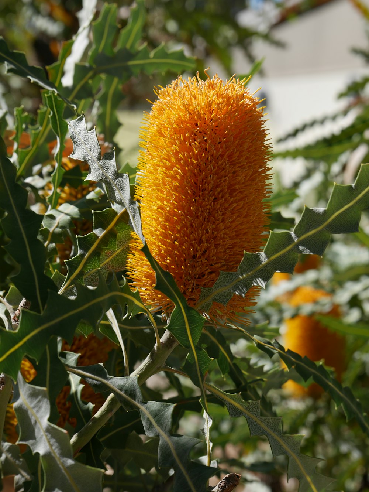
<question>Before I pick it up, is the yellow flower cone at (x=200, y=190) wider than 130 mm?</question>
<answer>no</answer>
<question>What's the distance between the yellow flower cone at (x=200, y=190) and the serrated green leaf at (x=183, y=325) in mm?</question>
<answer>I'd say 81 mm.</answer>
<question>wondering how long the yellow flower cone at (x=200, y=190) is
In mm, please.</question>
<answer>Around 136 mm long.</answer>
